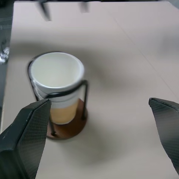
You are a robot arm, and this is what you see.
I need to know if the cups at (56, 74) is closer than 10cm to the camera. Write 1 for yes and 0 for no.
0

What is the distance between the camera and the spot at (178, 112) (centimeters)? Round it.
7cm

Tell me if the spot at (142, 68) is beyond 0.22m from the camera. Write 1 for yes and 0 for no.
1

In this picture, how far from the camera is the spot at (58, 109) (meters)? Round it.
0.22m

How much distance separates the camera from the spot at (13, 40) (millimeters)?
444mm

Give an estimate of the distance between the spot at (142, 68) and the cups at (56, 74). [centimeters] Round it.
28cm

